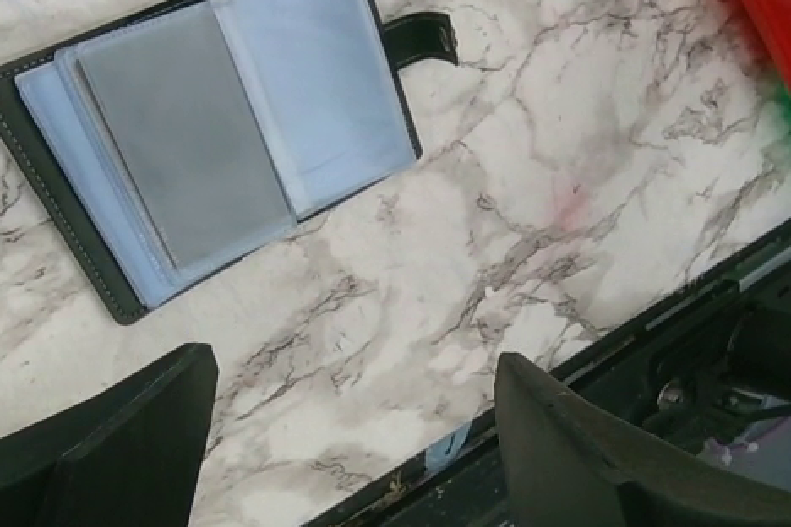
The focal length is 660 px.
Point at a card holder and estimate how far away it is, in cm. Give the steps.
Position in the image: (208, 120)
Endpoints: (45, 204), (378, 17)
Span in pixels = sqrt((378 - 45)^2 + (204 - 17)^2) = 382 px
Physical span: about 14.9 cm
Depth = focal length * physical span / span in pixels = 660 * 14.9 / 382 = 25.7 cm
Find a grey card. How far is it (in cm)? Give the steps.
Position in the image: (163, 78)
Endpoints: (142, 26), (234, 256)
Span in pixels = sqrt((234 - 142)^2 + (256 - 26)^2) = 248 px
Physical span: about 9.3 cm
Depth = focal length * physical span / span in pixels = 660 * 9.3 / 248 = 24.8 cm
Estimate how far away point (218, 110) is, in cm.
25.6
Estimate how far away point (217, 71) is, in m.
0.25
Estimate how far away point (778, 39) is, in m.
0.40
